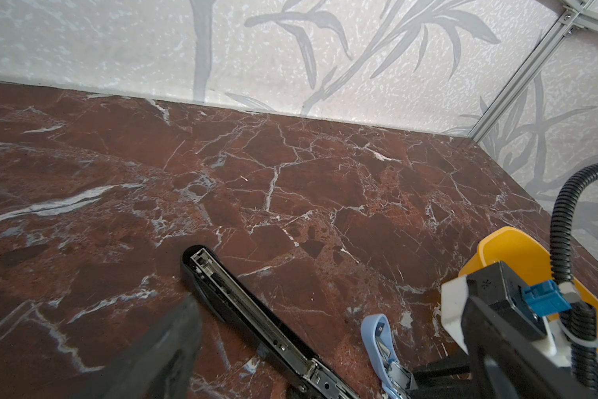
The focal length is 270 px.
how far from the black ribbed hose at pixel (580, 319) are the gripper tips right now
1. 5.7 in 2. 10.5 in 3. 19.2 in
1. 5.7 in
